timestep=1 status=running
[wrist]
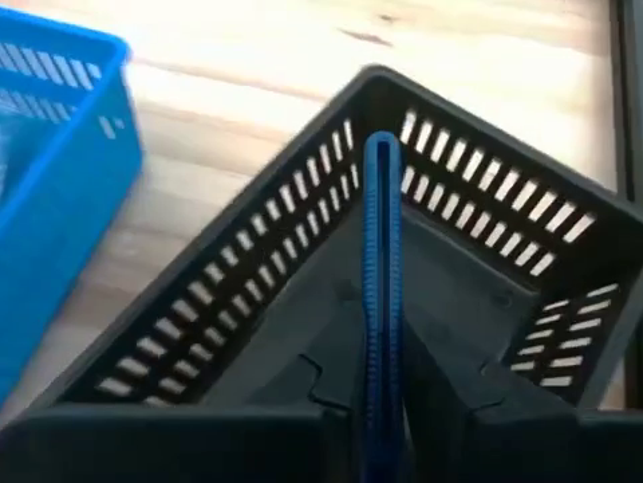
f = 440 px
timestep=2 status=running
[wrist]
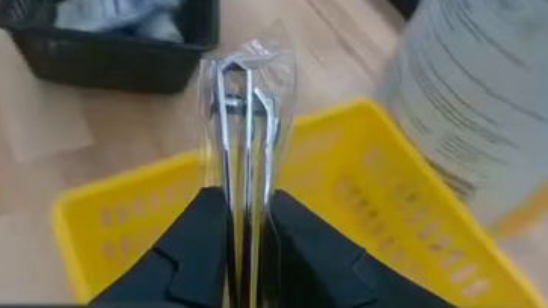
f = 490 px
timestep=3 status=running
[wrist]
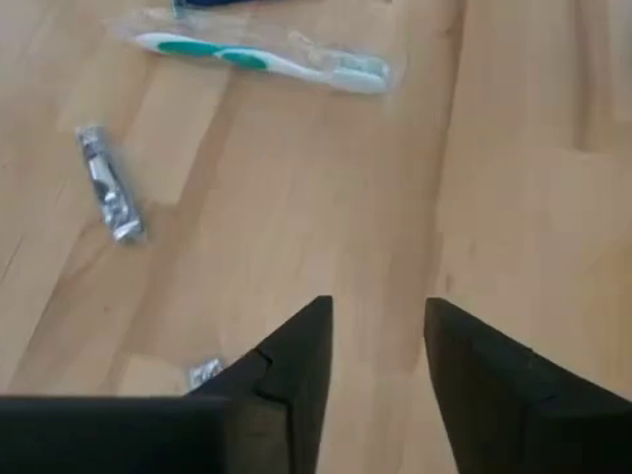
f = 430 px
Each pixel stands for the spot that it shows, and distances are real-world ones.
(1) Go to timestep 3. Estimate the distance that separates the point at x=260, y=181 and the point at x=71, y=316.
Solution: 0.116 meters.
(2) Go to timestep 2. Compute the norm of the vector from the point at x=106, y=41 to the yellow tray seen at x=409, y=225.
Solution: 0.168 meters.
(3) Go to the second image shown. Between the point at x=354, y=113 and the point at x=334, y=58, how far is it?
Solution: 0.113 meters.
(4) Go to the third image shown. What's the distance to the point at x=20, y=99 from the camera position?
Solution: 0.276 meters.
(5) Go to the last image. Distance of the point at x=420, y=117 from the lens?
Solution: 0.247 meters.
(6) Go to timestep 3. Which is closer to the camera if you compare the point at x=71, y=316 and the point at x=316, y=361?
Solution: The point at x=316, y=361.
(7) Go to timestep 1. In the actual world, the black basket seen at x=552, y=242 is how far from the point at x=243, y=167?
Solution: 0.135 meters.
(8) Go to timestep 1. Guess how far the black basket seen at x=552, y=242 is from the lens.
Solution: 0.152 meters.
